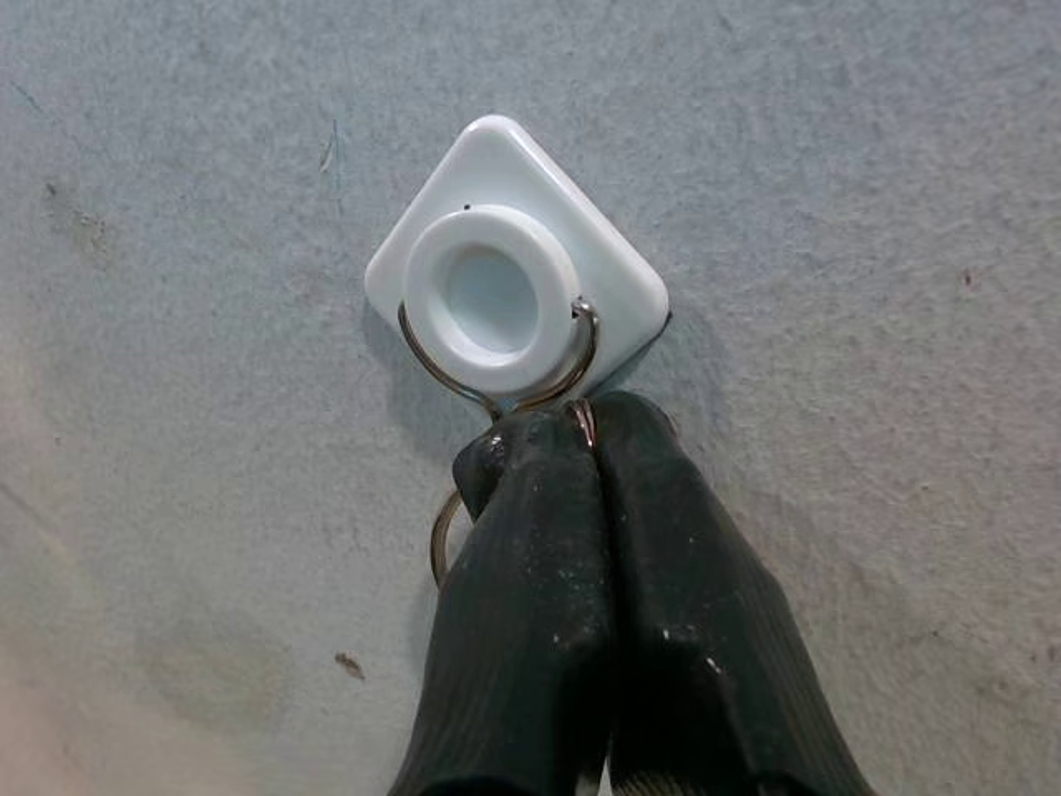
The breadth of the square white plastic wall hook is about 4.0 cm.
